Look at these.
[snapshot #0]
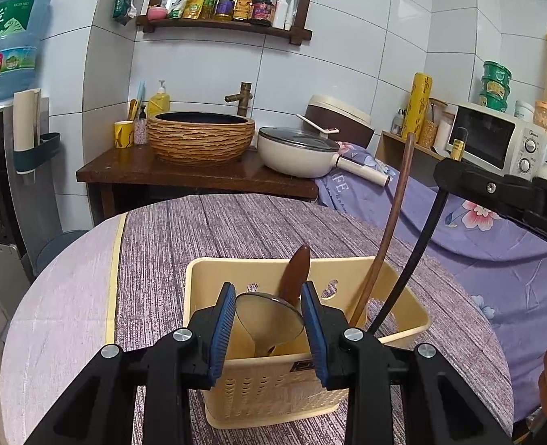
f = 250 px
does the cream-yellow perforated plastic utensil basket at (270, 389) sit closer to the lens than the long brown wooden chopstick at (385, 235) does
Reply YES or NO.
YES
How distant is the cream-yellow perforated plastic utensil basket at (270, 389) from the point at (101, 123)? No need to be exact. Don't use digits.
nine hundred ninety-four millimetres
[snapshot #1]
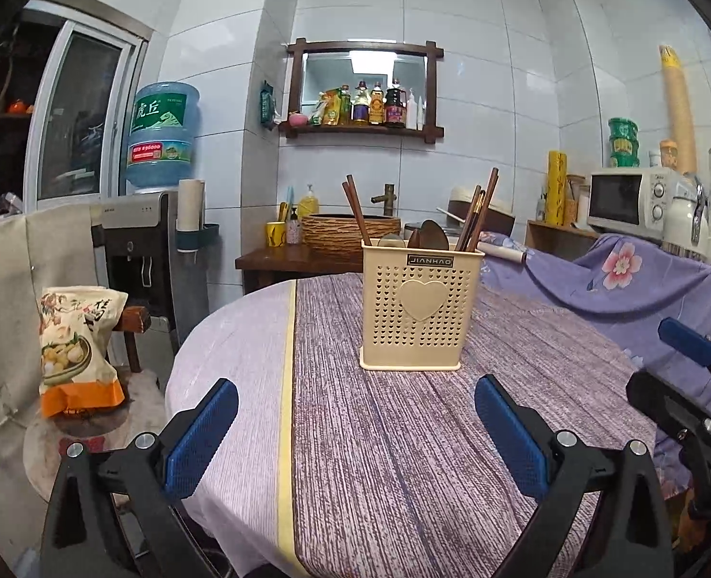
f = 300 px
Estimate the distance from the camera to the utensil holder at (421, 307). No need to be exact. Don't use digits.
three hundred thirty-four millimetres
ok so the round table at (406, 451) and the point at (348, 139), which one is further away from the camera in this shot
the point at (348, 139)
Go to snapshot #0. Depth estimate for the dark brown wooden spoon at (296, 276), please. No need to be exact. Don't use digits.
one hundred forty-nine millimetres
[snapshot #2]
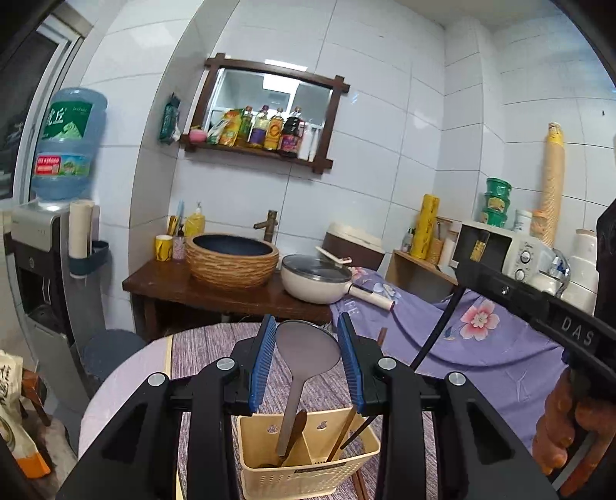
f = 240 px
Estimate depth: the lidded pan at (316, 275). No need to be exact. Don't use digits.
eight hundred twenty-five millimetres
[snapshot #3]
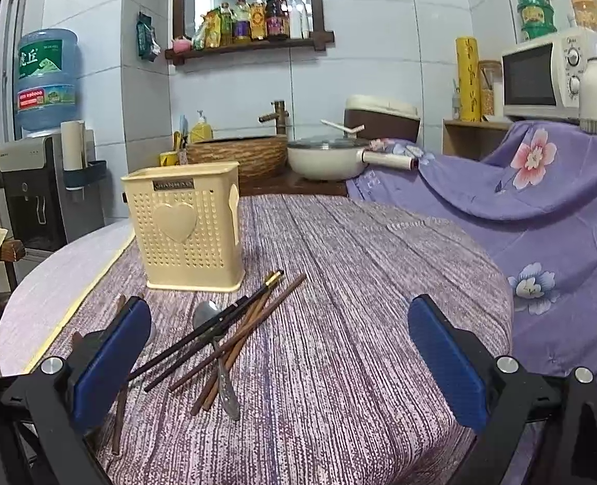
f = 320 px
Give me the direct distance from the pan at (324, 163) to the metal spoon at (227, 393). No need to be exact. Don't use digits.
eight hundred twenty-seven millimetres
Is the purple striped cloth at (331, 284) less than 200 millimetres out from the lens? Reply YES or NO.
NO
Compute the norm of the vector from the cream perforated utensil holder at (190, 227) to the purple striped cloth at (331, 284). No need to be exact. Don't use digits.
one hundred ninety millimetres
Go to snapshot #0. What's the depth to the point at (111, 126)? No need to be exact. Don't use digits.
eight hundred one millimetres
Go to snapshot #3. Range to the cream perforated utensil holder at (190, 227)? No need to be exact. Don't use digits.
three hundred sixty-seven millimetres
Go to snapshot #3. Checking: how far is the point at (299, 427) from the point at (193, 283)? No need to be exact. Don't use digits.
two hundred fifty-four millimetres
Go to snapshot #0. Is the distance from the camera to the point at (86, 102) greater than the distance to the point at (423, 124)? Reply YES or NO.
NO
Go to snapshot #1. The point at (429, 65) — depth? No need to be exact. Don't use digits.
one thousand one hundred eight millimetres
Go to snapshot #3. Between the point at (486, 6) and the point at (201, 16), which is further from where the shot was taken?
the point at (201, 16)
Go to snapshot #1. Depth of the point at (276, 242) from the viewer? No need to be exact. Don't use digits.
one thousand two hundred fifty-five millimetres
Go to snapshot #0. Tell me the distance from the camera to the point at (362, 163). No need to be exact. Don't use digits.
seven hundred fifty-seven millimetres
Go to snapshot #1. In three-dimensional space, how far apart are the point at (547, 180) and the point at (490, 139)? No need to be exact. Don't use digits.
three hundred ninety millimetres
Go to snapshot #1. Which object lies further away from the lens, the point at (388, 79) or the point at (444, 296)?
the point at (388, 79)
